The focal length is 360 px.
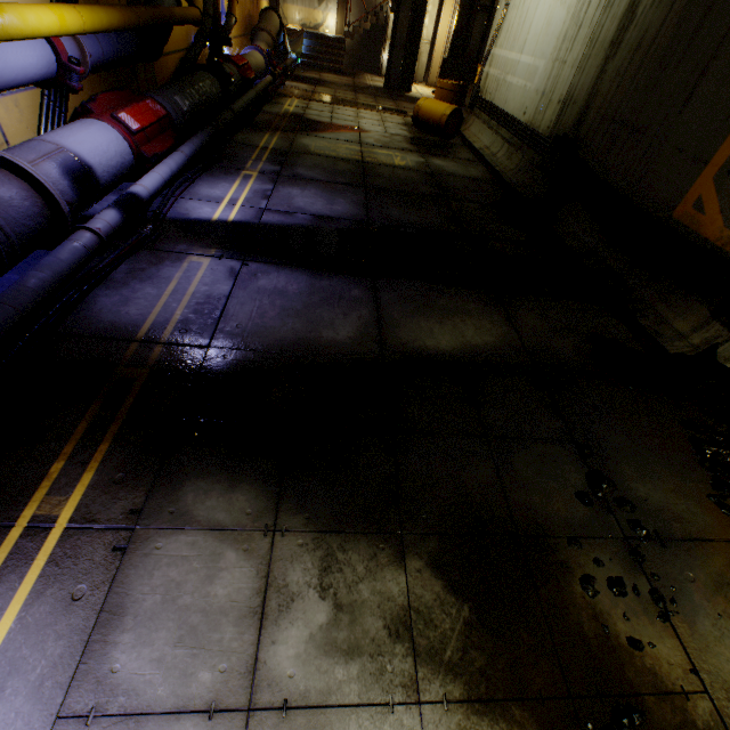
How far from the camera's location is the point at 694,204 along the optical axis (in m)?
4.30

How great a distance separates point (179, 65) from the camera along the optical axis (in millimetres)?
8898

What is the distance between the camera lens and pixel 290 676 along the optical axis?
1659 mm

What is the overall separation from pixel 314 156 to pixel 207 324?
5608mm

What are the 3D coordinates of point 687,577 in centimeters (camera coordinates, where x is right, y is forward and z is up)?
(199, 226, -132)

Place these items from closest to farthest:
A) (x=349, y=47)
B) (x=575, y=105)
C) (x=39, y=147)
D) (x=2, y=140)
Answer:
(x=39, y=147) < (x=2, y=140) < (x=575, y=105) < (x=349, y=47)

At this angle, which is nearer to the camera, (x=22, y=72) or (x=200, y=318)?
(x=200, y=318)

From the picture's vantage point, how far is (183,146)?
18.7 feet

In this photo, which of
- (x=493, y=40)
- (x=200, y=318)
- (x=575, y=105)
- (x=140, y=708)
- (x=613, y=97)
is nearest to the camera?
(x=140, y=708)

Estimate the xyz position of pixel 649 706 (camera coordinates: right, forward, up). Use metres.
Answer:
(1.38, 1.77, -1.66)

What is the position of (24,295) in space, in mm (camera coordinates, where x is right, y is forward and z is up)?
(-2605, 2793, 528)

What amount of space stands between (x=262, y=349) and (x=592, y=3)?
8.48m

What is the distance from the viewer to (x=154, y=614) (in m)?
1.75

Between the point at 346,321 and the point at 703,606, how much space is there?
3.22m

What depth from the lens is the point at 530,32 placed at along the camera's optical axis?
27.5 feet

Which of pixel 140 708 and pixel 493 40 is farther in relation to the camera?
pixel 493 40

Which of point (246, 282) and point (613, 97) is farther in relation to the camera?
point (613, 97)

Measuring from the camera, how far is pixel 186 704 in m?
1.55

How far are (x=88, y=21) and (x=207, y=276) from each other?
10.6 ft

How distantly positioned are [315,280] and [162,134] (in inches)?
153

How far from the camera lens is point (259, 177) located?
6098 millimetres

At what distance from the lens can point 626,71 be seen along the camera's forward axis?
5480 mm

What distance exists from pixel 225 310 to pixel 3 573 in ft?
7.59
